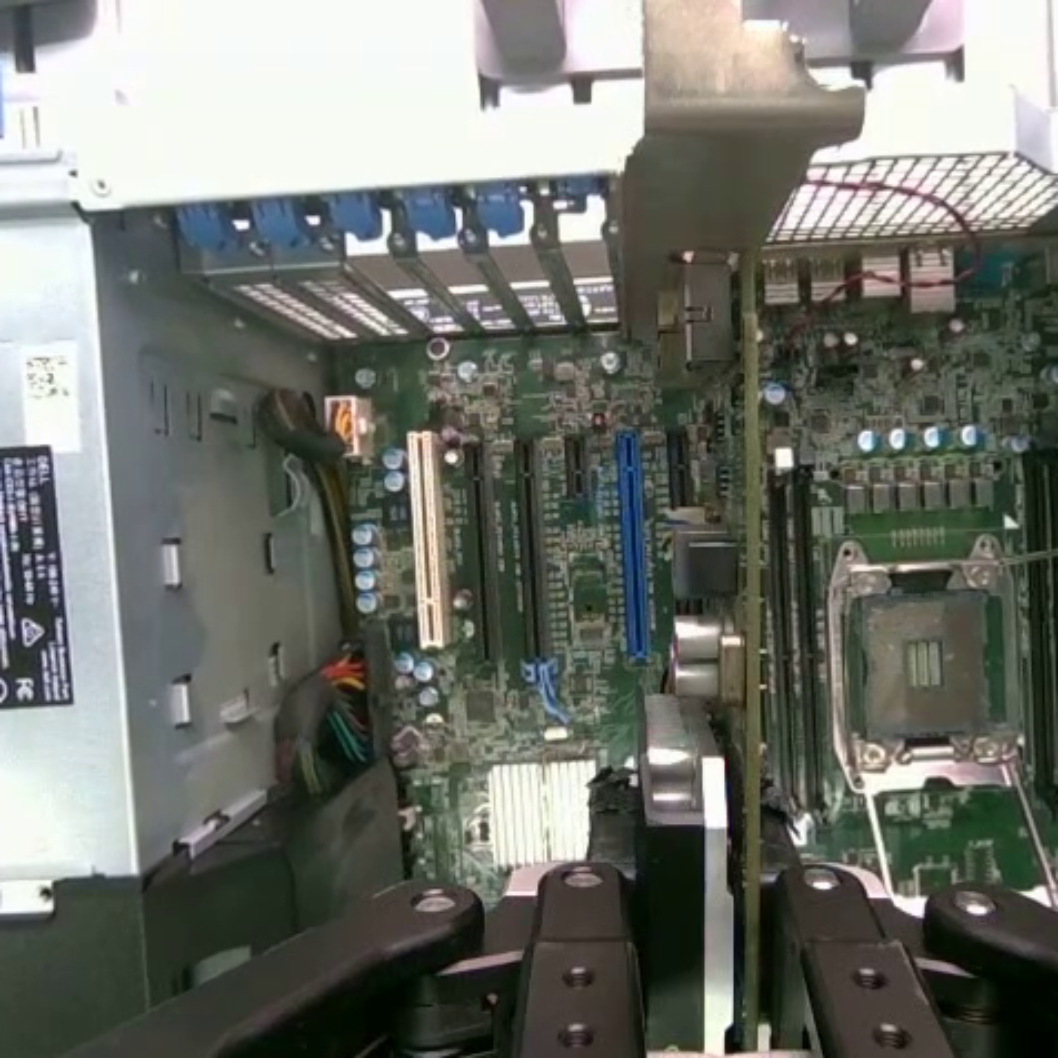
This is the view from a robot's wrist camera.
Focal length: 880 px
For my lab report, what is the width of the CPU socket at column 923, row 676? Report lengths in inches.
3.0
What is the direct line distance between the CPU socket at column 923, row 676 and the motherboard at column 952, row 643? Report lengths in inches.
0.7
